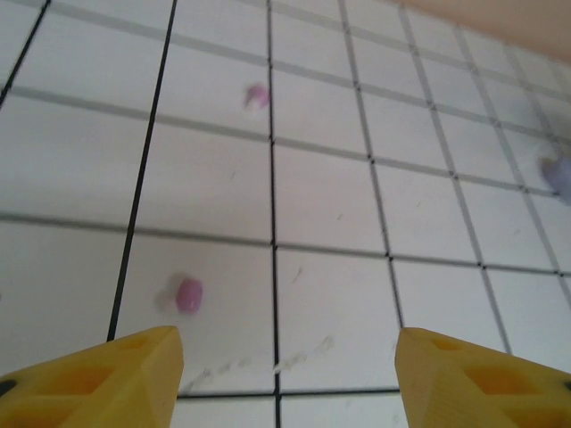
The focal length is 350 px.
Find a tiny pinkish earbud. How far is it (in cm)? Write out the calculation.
Location: (189, 296)
Edge pixels: (185, 312), (193, 279)
Apparent size = √((193 - 185)² + (312 - 279)²) = 34 px
Actual size ≈ 2.1 cm
Distance = focal length · actual size / apparent size = 350 · 2.1 / 34 = 21.6 cm
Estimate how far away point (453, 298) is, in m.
0.294
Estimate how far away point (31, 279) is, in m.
0.202
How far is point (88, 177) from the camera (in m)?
0.241
